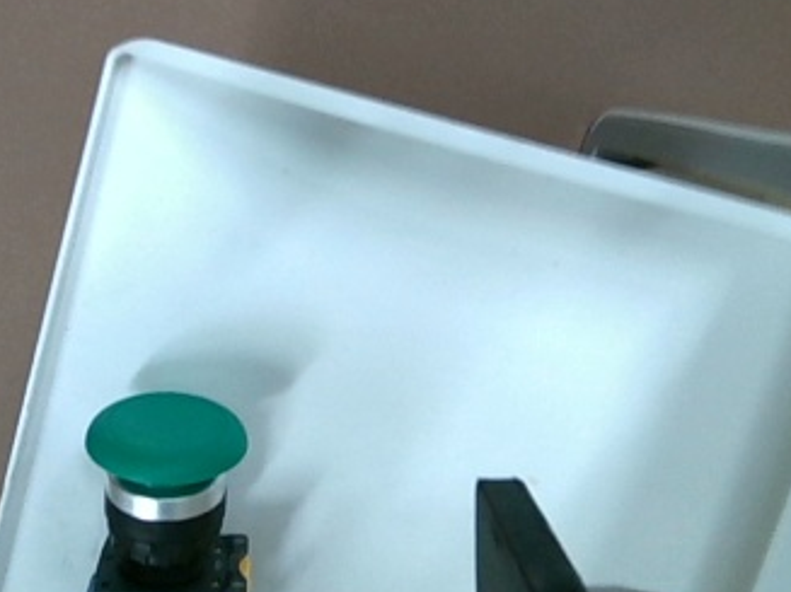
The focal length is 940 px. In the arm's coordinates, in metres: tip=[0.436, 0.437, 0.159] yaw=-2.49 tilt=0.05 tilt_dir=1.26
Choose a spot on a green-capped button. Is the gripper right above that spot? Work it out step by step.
Green-capped button: pixel (163, 443)
Where the gripper would land: (228, 354)
Gap right in the image ≈ -0.013 m
Gap up in the image ≈ -0.012 m
Image right, in the arm's axes = (cos(yaw), sin(yaw)) = (cos(-2.49), sin(-2.49)) = (-0.795, -0.606)
Image up, in the arm's axes = (-sin(yaw), cos(yaw)) = (0.606, -0.795)
Move = gap right × image right + gap up × image up = -0.013 × (-0.795, -0.606) + (-0.012) × (0.606, -0.795) = (0.003, 0.017) m
Goal = tip + move = (0.436, 0.437) + (0.003, 0.017) = (0.439, 0.454) m
Length of the move = √(0.003² + 0.017²) = 0.017 m
Lined up (within 0.02 m)? 0.017 < 0.02, so yes
